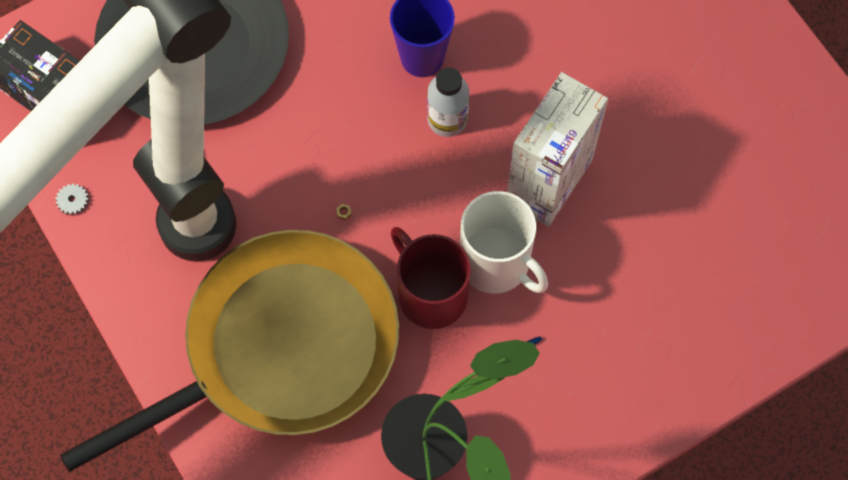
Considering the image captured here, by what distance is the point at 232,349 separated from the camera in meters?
1.783

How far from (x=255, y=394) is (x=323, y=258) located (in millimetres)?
176

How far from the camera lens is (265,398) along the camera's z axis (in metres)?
1.763

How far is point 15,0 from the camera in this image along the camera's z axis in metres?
2.843

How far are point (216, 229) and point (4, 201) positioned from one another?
0.466m

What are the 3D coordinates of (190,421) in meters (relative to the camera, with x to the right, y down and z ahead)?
(-0.264, 0.205, 1.758)

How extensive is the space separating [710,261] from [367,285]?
0.403 meters

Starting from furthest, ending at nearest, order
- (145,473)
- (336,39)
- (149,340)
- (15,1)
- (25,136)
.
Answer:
(15,1) > (145,473) > (336,39) > (149,340) > (25,136)

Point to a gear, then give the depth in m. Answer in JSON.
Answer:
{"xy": [69, 194], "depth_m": 1.843}

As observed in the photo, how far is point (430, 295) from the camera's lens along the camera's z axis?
1805 mm

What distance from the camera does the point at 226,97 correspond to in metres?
1.884

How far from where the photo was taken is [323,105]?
189.2 centimetres

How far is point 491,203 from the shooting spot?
5.766 feet

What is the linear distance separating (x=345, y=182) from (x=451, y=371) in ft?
0.867

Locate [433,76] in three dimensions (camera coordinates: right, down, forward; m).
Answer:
(0.012, -0.200, 1.905)

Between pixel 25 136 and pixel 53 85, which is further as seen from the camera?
pixel 53 85

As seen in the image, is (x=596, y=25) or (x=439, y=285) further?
(x=596, y=25)

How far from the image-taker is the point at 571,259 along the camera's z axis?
5.984 ft

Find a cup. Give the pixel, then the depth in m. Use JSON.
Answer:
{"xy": [422, 29], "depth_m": 1.899}
